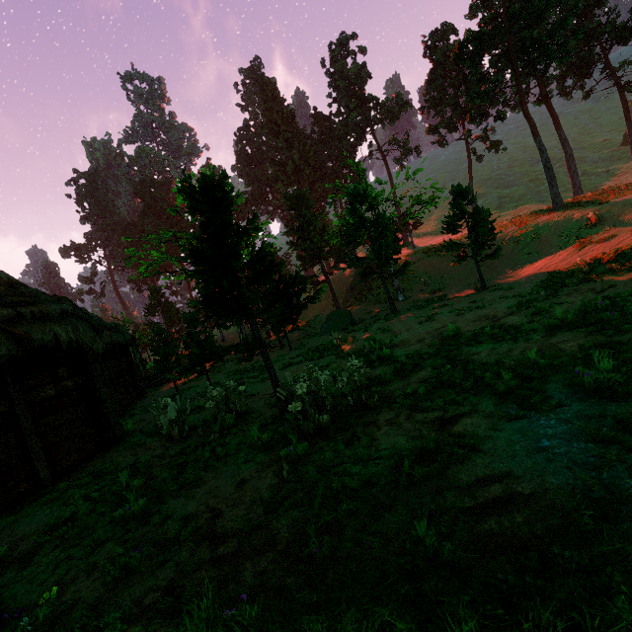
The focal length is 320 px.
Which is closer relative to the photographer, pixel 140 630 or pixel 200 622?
pixel 200 622

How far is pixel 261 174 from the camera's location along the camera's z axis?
54531 millimetres

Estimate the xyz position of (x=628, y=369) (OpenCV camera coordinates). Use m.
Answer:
(4.45, 0.77, 4.50)

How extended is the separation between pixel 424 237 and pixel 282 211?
81.5 feet

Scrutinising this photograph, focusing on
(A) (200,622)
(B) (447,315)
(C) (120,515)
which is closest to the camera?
(A) (200,622)

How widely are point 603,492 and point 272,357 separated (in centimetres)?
1718

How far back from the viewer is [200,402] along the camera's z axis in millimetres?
11508

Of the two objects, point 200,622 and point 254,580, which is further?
point 254,580

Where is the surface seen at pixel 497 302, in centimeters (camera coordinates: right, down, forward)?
(756, -56, 1318)

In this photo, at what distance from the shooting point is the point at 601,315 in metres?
6.86

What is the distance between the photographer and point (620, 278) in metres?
10.4

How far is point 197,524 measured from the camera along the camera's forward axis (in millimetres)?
4324

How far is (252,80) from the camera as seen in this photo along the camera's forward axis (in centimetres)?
6034

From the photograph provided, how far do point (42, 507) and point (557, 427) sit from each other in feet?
29.2

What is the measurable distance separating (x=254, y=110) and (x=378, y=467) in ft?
233

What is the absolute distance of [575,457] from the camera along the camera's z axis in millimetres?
3234

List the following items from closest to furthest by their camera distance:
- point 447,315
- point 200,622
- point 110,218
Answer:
point 200,622
point 447,315
point 110,218

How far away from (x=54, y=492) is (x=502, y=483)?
838 centimetres

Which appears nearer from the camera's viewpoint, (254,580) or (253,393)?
(254,580)

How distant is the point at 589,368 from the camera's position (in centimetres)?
465

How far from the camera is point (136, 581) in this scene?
3605 mm

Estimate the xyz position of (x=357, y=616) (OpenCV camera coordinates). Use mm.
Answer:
(279, 2002, 2104)

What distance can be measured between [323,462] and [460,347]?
547 centimetres
